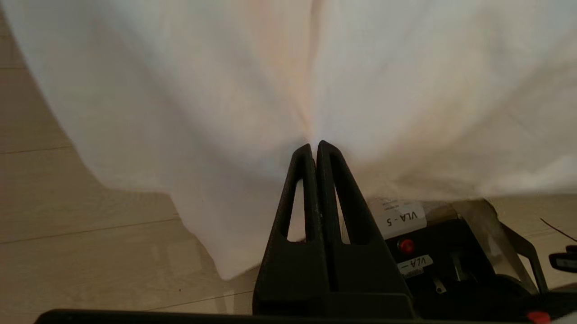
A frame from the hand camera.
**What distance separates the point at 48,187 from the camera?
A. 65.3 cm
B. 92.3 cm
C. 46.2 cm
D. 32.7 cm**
A.

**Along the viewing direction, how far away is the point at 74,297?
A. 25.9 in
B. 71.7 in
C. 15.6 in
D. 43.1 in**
A.

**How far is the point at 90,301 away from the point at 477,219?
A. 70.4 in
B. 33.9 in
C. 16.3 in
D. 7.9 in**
B.

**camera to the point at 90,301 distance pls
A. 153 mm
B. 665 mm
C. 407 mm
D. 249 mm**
B.

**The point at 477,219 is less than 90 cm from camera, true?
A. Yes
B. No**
A.

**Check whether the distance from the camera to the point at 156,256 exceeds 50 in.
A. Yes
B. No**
B.

